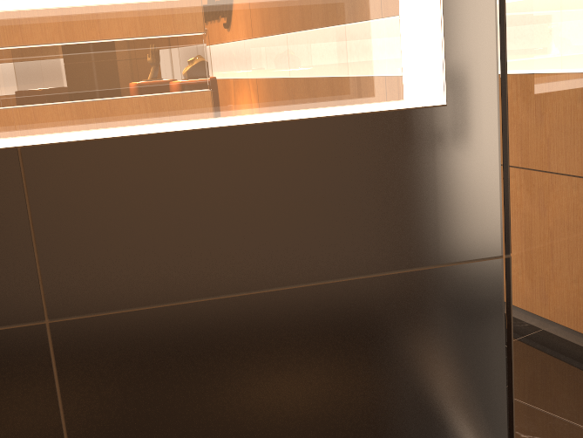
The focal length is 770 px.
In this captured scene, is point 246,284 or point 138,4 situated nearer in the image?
point 138,4

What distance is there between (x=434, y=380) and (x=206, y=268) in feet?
2.86

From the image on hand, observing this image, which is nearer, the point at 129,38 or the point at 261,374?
the point at 129,38

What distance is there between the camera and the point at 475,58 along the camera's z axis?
2.41m

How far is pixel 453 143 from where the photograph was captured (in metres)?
2.45

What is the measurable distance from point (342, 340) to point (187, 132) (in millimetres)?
829

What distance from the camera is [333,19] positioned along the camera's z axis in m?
2.31

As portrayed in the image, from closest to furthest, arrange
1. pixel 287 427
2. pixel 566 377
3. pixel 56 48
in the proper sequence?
1. pixel 56 48
2. pixel 566 377
3. pixel 287 427

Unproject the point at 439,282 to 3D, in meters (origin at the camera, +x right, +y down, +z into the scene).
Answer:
(0.49, 0.21, 2.53)

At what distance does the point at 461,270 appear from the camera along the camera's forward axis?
254 centimetres

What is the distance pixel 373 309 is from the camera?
8.20 ft

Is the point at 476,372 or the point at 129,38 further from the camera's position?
the point at 476,372

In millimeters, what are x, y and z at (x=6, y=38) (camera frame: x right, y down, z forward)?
(-779, -492, 2142)

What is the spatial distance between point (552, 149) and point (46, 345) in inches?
63.2

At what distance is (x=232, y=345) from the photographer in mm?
2428

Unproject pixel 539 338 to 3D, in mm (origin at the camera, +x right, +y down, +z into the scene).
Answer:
(790, 379, 2435)

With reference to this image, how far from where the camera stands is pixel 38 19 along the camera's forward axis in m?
2.15

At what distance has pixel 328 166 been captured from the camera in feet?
7.82

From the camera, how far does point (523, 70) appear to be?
2.32 meters

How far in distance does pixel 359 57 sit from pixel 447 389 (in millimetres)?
1148

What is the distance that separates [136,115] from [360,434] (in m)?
1.27

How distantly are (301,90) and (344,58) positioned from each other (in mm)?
163

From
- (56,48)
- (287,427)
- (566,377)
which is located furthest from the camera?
(287,427)
